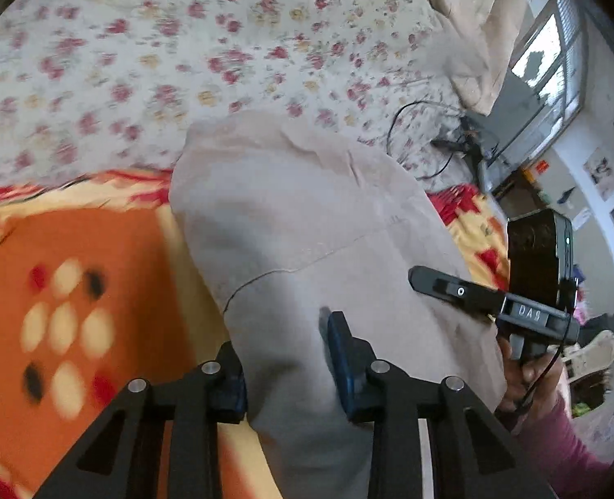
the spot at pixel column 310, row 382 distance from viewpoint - 89 mm
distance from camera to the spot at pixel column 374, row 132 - 457 mm
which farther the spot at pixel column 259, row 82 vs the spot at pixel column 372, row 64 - The spot at pixel column 372, row 64
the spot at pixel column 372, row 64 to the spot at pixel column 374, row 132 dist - 152 mm
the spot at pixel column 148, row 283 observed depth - 199 mm
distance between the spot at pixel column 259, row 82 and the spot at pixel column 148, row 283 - 308 mm
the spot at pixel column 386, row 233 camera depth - 184 mm
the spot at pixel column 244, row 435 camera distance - 153 mm
